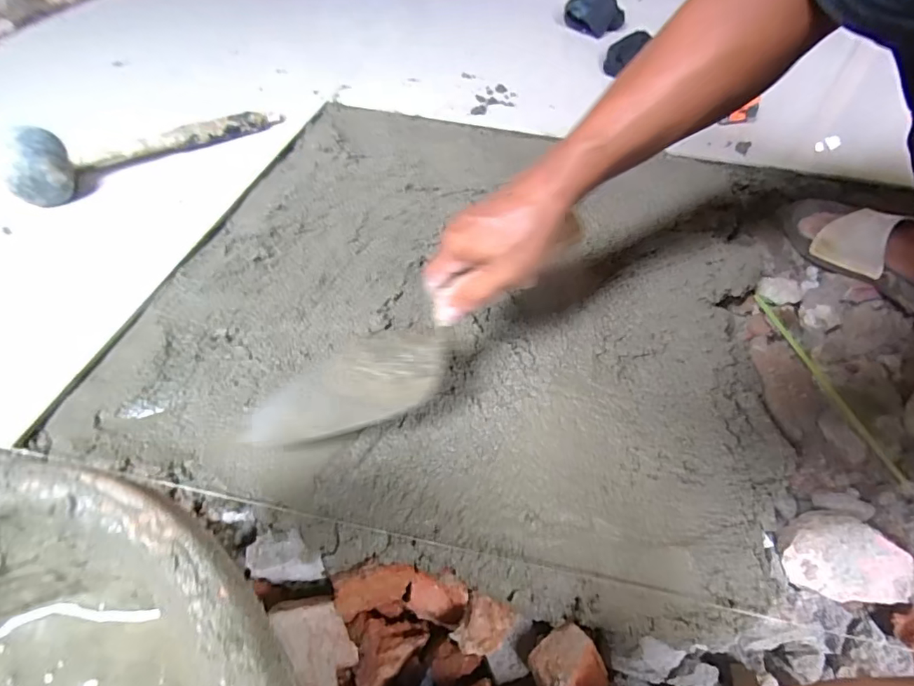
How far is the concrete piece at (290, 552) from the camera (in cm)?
35.3
